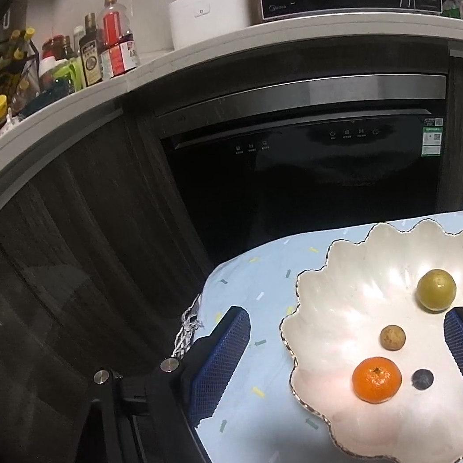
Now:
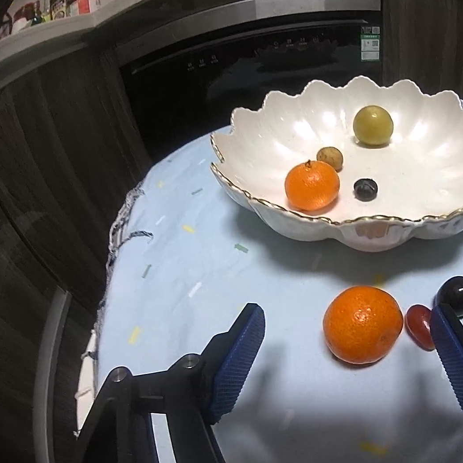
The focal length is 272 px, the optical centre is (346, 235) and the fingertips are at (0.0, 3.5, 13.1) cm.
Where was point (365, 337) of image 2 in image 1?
out of view
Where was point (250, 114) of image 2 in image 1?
[315, 276]
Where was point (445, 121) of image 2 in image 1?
out of view
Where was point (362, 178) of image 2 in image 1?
[421, 369]
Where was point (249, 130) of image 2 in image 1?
[314, 295]
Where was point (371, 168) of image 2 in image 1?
[431, 346]
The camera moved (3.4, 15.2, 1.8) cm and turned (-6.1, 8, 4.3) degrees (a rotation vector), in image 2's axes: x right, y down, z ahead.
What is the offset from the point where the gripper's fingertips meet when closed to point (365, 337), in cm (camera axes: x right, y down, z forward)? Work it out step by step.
In image 1: out of view, so can't triangulate
Depth ≈ 12.7 cm
Right of the camera ≈ 0.9 cm
Down from the camera ≈ 5.0 cm
Offset = (right, down, depth) − fingertips = (0.9, 5.0, 12.7) − (0.0, 3.5, 13.1) = (0.9, 1.5, -0.4) cm
Between the fingers? maybe
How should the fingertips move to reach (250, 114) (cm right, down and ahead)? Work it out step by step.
In image 1: (315, 276)
Lens distortion: too large to triangulate
Depth ≈ 26.6 cm
Right of the camera ≈ -10.6 cm
Down from the camera ≈ -13.4 cm
Offset = (right, down, depth) − fingertips = (-10.6, -13.4, 26.6) − (0.0, 3.5, 13.1) = (-10.6, -16.9, 13.5) cm
Between the fingers? no
